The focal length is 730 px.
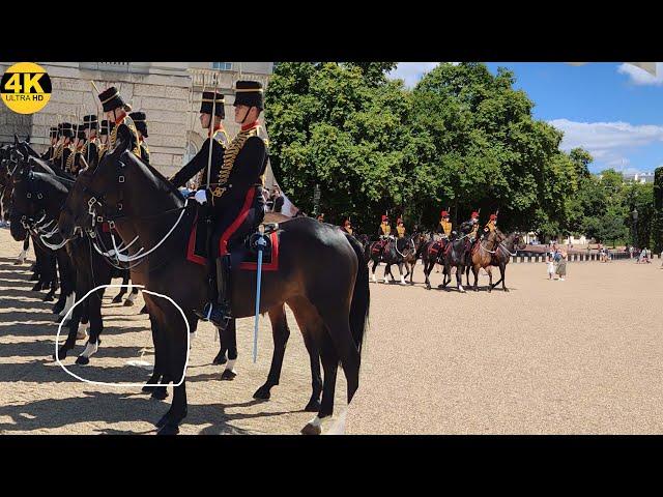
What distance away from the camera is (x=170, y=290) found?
265 inches

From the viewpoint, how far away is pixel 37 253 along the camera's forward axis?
613 inches

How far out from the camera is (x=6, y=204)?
1128 centimetres

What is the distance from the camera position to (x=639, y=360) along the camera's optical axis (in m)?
12.2

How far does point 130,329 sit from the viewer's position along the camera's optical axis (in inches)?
467

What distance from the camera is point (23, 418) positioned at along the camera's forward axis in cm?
652

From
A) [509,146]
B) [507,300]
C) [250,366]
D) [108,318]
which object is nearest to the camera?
[250,366]

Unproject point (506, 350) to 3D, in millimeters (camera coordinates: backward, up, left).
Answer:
(-12789, -1798, -3076)

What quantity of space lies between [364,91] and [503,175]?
18.0 m

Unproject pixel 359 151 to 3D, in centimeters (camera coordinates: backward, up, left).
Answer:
(-2514, 336, -99)

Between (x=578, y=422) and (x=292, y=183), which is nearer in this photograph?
(x=578, y=422)

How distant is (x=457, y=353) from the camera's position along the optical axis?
480 inches

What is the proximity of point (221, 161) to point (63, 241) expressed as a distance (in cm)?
330

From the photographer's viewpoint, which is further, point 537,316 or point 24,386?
point 537,316

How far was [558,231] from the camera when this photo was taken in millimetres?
59250

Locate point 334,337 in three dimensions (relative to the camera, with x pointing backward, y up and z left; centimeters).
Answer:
(-689, -84, -2)

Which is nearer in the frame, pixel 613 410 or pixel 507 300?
pixel 613 410

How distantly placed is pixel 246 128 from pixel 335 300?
1836mm

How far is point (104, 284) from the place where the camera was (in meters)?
9.61

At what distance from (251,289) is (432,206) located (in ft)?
129

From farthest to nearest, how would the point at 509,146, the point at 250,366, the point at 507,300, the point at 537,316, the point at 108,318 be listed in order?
the point at 509,146 → the point at 507,300 → the point at 537,316 → the point at 108,318 → the point at 250,366

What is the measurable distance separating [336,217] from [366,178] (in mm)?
5113

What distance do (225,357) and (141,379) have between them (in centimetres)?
130
